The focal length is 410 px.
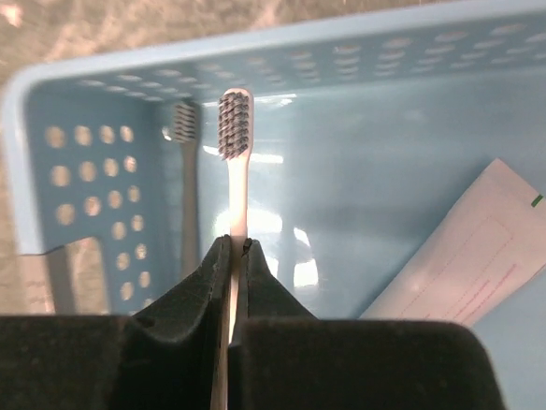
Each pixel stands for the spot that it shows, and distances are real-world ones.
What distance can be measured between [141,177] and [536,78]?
0.603 ft

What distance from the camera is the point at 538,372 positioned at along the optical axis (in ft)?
0.654

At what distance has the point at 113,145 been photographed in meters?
0.178

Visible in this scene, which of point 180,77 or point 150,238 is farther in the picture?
point 150,238

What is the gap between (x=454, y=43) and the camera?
0.426ft

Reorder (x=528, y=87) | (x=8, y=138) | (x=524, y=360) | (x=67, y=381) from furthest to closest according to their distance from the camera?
1. (x=524, y=360)
2. (x=528, y=87)
3. (x=8, y=138)
4. (x=67, y=381)

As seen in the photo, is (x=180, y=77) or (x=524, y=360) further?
(x=524, y=360)

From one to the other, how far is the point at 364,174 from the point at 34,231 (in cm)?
14.2

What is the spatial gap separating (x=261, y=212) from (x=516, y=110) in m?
0.124

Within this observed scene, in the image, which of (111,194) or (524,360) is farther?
(524,360)

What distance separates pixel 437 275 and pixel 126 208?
5.67 inches

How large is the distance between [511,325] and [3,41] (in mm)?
307

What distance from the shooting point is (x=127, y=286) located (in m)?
0.191

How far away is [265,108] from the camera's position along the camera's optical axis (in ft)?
0.652

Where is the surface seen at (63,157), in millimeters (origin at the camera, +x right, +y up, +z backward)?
(-80, 18, -150)

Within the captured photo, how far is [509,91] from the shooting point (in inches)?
7.06

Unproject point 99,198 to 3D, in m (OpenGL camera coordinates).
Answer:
(-0.075, 0.003, -0.171)

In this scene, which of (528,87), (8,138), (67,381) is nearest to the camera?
(67,381)

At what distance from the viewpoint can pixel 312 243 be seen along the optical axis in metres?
0.207

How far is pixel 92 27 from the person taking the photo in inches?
8.24

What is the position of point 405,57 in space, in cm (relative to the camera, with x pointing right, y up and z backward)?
(4.7, 5.3, -14.5)

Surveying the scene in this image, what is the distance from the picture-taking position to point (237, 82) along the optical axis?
166mm

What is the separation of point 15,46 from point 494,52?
0.239 metres
